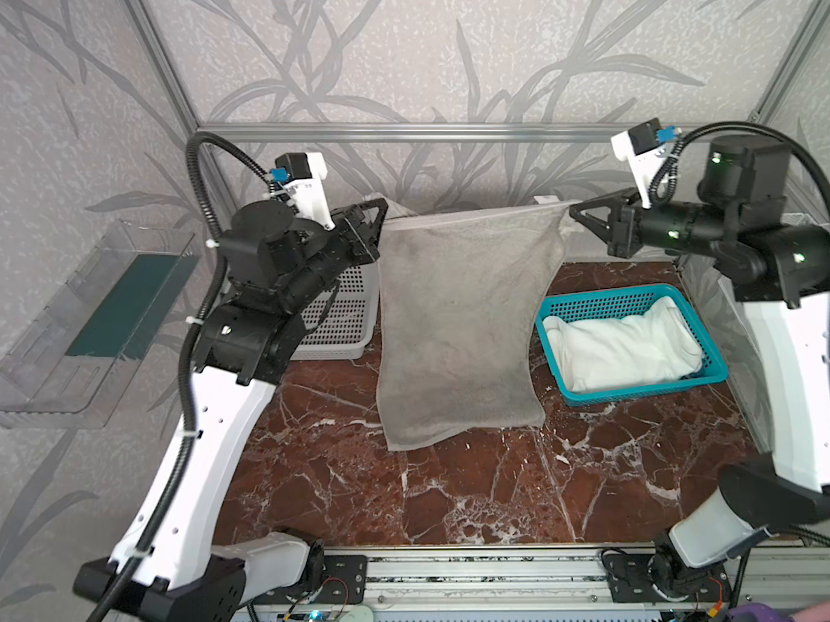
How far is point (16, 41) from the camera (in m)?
0.589
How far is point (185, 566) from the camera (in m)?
0.373
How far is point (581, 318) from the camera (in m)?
1.077
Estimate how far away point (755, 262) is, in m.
0.408
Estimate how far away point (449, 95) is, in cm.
93.3
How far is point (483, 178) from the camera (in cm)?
109.5
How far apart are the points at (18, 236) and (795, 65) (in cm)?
130.8
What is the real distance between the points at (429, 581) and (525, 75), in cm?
97.3
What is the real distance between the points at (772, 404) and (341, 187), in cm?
96.9
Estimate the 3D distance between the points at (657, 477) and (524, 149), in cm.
75.5
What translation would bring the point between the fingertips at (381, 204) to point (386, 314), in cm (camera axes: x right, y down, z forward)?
-2.1, 15.4, 19.4
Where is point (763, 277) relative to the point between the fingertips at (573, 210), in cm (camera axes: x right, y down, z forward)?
12.4, 10.2, -19.1
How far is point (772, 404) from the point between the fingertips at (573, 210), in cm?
31.7
